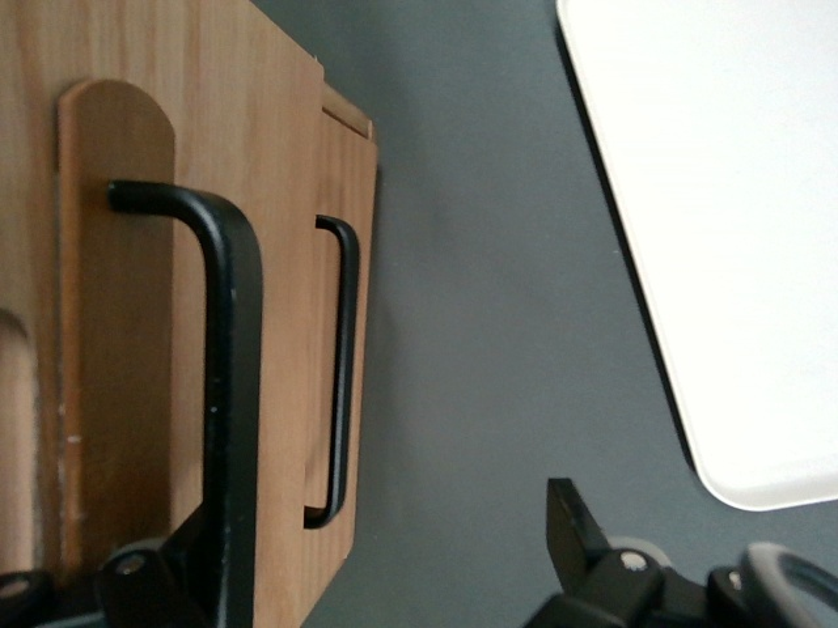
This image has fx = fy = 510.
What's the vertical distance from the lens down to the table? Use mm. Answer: approximately 369 millimeters
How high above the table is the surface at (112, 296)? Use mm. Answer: approximately 267 millimeters
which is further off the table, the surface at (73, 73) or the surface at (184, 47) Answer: the surface at (73, 73)
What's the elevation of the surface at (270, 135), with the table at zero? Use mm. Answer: approximately 184 millimeters
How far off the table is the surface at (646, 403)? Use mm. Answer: approximately 0 millimeters
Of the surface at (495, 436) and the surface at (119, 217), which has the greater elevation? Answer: the surface at (119, 217)
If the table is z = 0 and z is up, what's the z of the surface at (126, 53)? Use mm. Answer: approximately 255 millimeters
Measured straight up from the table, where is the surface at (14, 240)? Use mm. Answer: approximately 285 millimeters
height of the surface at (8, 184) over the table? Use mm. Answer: approximately 285 millimeters
